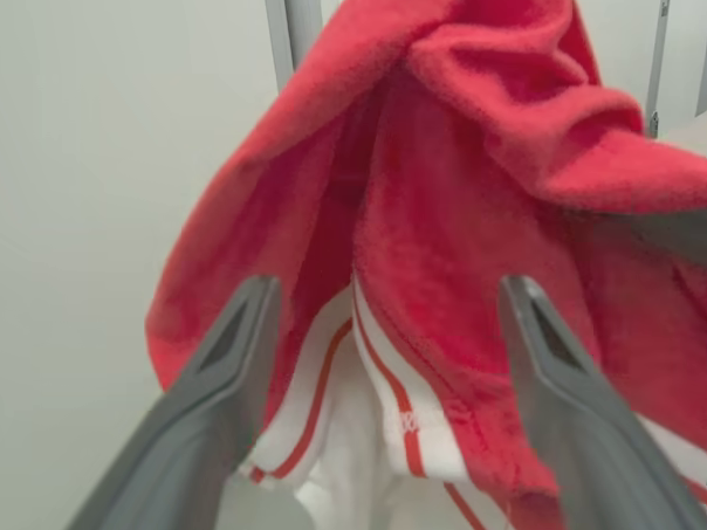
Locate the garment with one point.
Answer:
[476,155]

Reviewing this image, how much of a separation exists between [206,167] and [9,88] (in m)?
0.194

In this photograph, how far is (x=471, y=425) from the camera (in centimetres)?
13.6

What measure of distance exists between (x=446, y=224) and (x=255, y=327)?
0.063 m

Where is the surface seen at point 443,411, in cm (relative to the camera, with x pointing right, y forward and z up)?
(2.2, 14.0, -3.6)

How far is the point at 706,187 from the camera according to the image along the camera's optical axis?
11.6 centimetres

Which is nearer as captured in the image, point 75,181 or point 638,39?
point 75,181

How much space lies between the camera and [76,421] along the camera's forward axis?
0.609 metres

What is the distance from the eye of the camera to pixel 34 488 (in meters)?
0.597

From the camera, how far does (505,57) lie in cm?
12.2

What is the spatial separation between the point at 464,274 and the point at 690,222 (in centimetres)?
5.3

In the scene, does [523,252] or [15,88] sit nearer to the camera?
[523,252]

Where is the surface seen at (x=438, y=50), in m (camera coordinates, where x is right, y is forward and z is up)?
(0.018, 0.117, 0.045)

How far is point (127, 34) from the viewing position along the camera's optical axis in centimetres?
53.6

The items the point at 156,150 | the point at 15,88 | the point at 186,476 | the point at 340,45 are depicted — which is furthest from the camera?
the point at 156,150

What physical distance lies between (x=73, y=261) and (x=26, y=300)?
0.170ft

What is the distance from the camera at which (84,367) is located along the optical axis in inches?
23.59

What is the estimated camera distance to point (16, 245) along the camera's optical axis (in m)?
0.524
